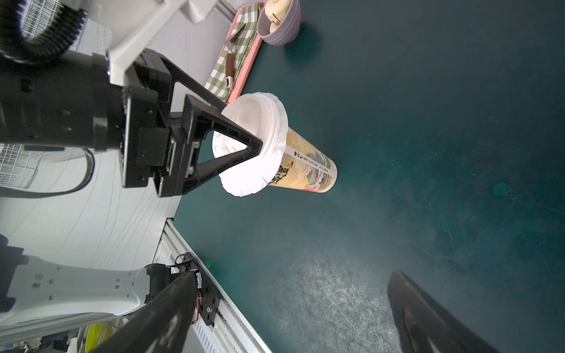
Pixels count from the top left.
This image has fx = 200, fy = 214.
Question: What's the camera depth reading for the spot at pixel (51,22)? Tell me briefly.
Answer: Approximately 10.2 cm.

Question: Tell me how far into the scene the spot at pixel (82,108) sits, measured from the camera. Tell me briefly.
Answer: It's roughly 12.1 cm from the lens.

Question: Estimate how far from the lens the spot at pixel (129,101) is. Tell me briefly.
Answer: Roughly 11.4 cm.

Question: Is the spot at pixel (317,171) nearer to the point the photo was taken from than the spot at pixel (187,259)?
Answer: Yes

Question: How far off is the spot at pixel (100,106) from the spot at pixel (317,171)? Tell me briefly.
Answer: The distance is about 22.5 cm.

